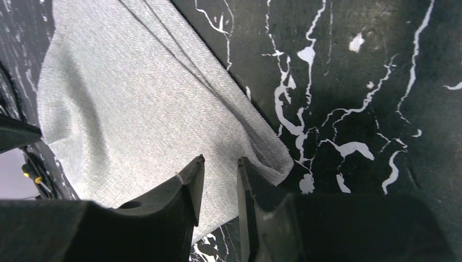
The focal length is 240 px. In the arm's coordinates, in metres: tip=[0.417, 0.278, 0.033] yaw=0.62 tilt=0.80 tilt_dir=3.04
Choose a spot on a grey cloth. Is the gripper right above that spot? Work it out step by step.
Grey cloth: pixel (145, 106)
Spot straight below the gripper: (229, 154)
Error right in the image ~ -0.085 m
Error up in the image ~ 0.020 m
Image right, in the arm's axes = (cos(yaw), sin(yaw)) = (cos(0.62), sin(0.62)) = (0.814, 0.581)
Image up, in the arm's axes = (-sin(yaw), cos(yaw)) = (-0.581, 0.814)
Move = error right * image right + error up * image up = -0.085 * (0.814, 0.581) + 0.020 * (-0.581, 0.814) = (-0.081, -0.033) m
Target = tip + move = (0.417, 0.278) + (-0.081, -0.033) = (0.336, 0.245) m
Distance to move = sqrt((-0.081)**2 + (-0.033)**2) = 0.087 m
Lined up (within 0.02 m)? 0.087 >= 0.02, so no
